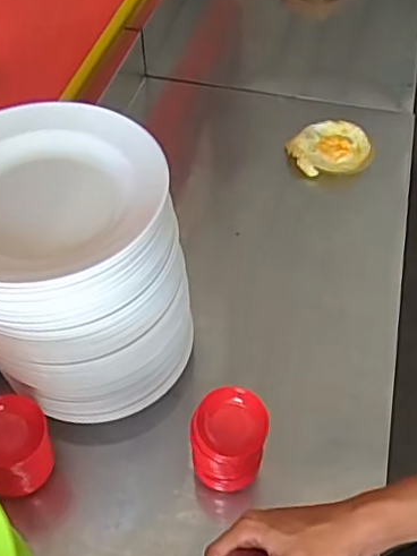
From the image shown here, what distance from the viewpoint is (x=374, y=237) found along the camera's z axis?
1030mm

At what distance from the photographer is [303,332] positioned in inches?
39.17

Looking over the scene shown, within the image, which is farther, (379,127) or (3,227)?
(379,127)

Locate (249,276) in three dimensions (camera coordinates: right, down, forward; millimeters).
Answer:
(63, -2, 965)

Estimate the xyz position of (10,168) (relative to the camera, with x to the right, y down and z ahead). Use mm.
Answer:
(-185, -103, 579)

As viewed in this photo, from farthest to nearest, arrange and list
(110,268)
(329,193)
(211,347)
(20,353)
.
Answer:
(329,193), (211,347), (20,353), (110,268)

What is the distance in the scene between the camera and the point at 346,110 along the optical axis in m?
1.070

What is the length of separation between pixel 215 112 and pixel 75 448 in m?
0.697

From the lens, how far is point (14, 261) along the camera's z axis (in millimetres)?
525

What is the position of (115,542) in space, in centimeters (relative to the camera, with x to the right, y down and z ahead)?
(-9.3, 26.4, 63.2)

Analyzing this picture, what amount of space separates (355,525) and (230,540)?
102mm

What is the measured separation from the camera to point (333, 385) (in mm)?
1001

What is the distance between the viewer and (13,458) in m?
0.588

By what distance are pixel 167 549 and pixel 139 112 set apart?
79.2 cm

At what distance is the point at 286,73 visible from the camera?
1.829m

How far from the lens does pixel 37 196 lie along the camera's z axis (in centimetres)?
57.7

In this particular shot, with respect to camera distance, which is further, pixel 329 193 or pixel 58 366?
pixel 329 193

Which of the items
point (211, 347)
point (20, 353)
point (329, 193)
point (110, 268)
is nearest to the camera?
point (110, 268)

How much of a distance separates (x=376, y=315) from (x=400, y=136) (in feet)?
1.035

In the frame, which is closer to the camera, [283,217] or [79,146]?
[79,146]

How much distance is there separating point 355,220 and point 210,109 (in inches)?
13.95

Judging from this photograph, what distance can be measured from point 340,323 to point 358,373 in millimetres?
84

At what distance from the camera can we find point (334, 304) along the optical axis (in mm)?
1000
